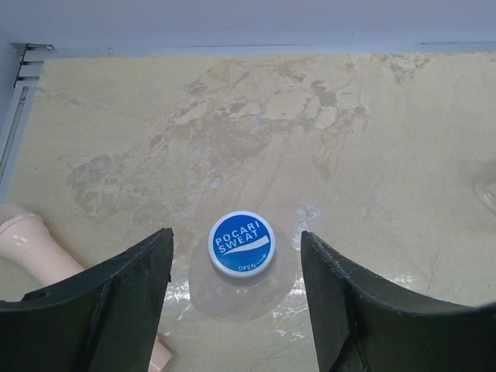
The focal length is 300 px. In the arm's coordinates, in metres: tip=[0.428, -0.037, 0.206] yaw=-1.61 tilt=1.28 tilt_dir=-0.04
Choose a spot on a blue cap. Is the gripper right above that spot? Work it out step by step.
Blue cap: pixel (242, 244)
Going straight down, the gripper lands at: (236, 238)
Offset right in the picture ~ 0.003 m
Offset up in the picture ~ -0.009 m
Picture right, in the arm's axes = (cos(yaw), sin(yaw)) = (cos(-1.61), sin(-1.61)) = (-0.039, -0.999)
Picture up, in the arm's axes = (-sin(yaw), cos(yaw)) = (0.999, -0.039)
Move = offset right * picture right + offset up * picture up = 0.003 * (-0.039, -0.999) + (-0.009) * (0.999, -0.039) = (-0.009, -0.003) m
Goal = tip + move = (0.428, -0.037) + (-0.009, -0.003) = (0.419, -0.040) m
Distance to move = sqrt((-0.009)**2 + (-0.003)**2) = 0.009 m
Lined up (within 0.02 m)? 0.009 < 0.02, so yes
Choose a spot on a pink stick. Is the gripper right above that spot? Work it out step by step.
Pink stick: pixel (31, 244)
Going straight down, the gripper lands at: (236, 238)
Offset right in the picture ~ -0.207 m
Offset up in the picture ~ 0.034 m
Picture right, in the arm's axes = (cos(yaw), sin(yaw)) = (cos(-1.61), sin(-1.61)) = (-0.039, -0.999)
Picture up, in the arm's axes = (-sin(yaw), cos(yaw)) = (0.999, -0.039)
Move = offset right * picture right + offset up * picture up = -0.207 * (-0.039, -0.999) + 0.034 * (0.999, -0.039) = (0.042, 0.205) m
Goal = tip + move = (0.428, -0.037) + (0.042, 0.205) = (0.470, 0.168) m
Distance to move = sqrt(0.042**2 + 0.205**2) = 0.209 m
Lined up (within 0.02 m)? 0.209 >= 0.02, so no
